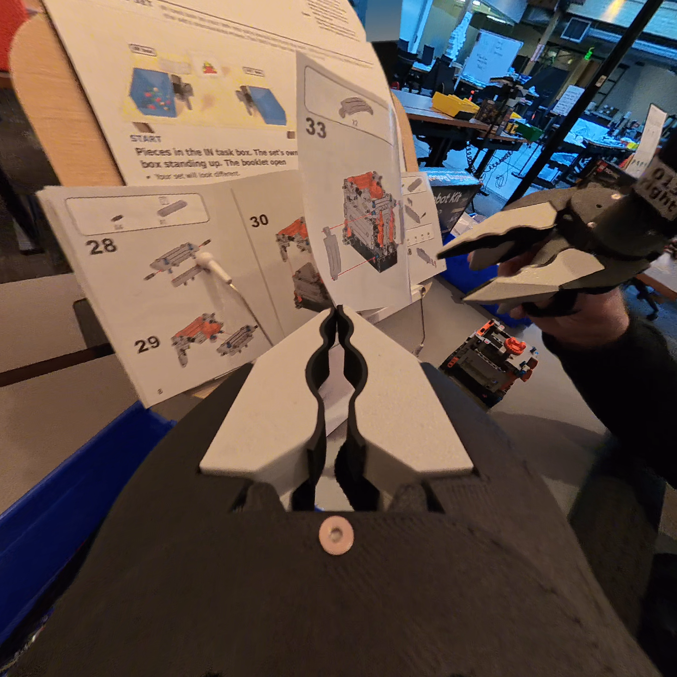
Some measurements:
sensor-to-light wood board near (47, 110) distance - 0.143 m
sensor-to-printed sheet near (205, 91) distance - 0.188 m
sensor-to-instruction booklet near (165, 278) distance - 0.174 m
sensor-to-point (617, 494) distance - 0.404 m
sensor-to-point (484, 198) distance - 3.439 m
